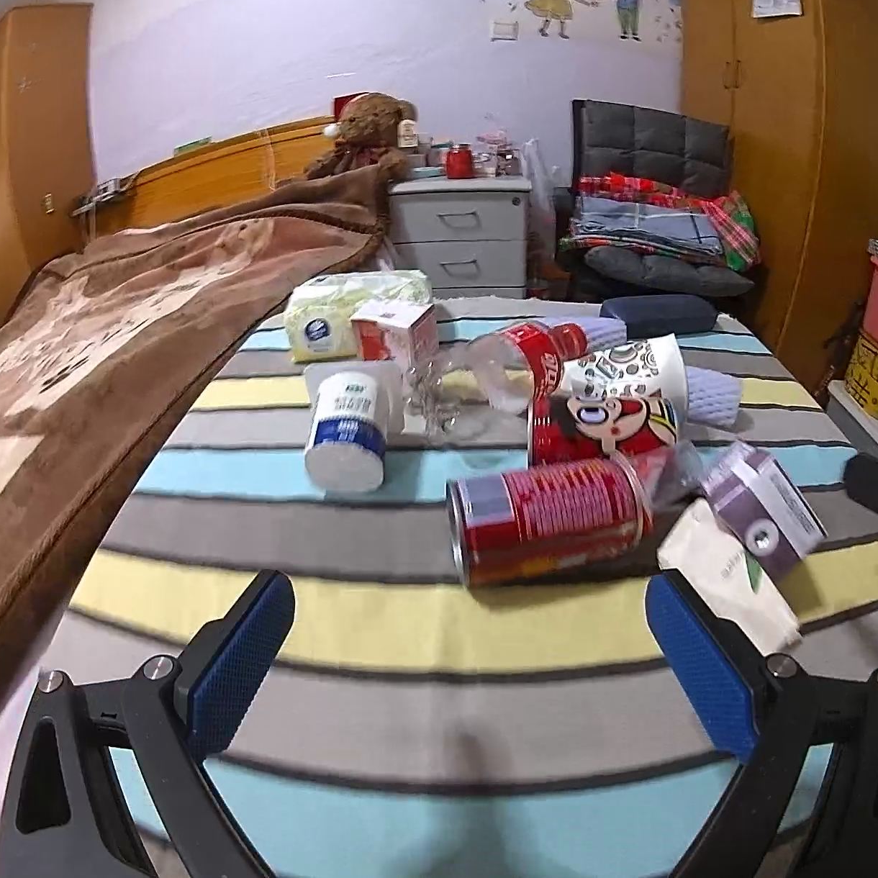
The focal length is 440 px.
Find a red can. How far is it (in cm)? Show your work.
Position in the image: (550, 519)
Edges: (540, 467), (559, 568)
Apparent span = √((559 − 540)² + (568 − 467)²) = 103 px
Real span ≈ 4.6 cm
Depth = focal length × real span / apparent span = 440 × 4.6 / 103 = 19.7 cm
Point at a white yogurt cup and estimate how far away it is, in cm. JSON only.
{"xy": [348, 425], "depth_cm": 23.0}
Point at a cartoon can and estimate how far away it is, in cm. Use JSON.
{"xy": [604, 425], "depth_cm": 22.6}
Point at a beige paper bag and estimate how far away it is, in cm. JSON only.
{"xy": [730, 584], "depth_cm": 15.4}
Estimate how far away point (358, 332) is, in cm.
29.4
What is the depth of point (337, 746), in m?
0.140
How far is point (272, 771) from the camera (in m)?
0.127
